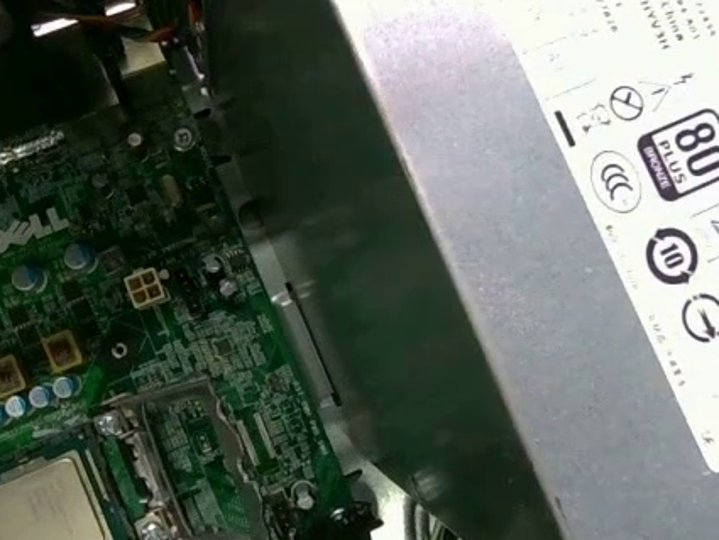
**Question:** Which has the larger distance to the camera, the cpu at pixel (44, 515) or the grey power supply at pixel (569, 188)?
**Answer:** The cpu

**Question:** Tell me: the spot at pixel (508, 247) or the spot at pixel (259, 209), which is nearer the camera?
**Answer:** The spot at pixel (508, 247)

**Question:** How far away does the spot at pixel (22, 512) sit from the point where this was shot in millimetres?
**Answer:** Around 188 mm

**Question:** The spot at pixel (354, 339) farther than the spot at pixel (472, 400) by in millimetres?
**Answer:** Around 66 mm

**Question:** In this picture, how far from the camera is the spot at pixel (383, 39) in millimetres?
**Answer:** Around 81 mm

**Question:** the depth at the spot at pixel (435, 427) in millimetres?
**Answer:** Around 115 mm

